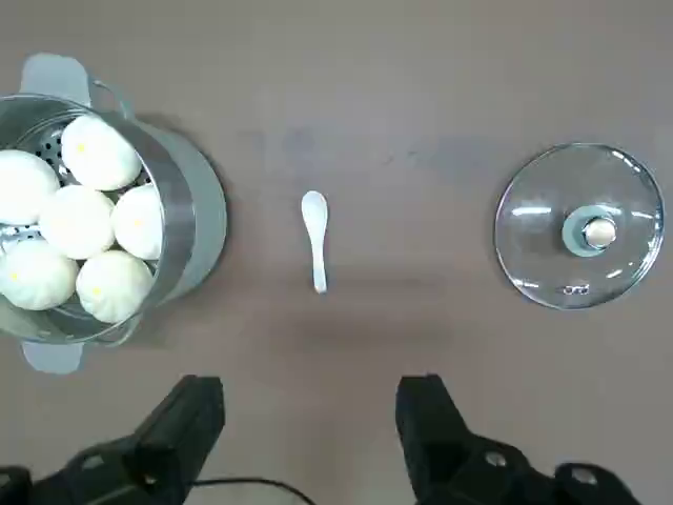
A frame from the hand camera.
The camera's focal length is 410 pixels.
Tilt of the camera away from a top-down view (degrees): 8
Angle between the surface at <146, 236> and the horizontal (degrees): 11
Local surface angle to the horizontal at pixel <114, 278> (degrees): 27
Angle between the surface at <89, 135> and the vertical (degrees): 77
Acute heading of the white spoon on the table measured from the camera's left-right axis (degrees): 90
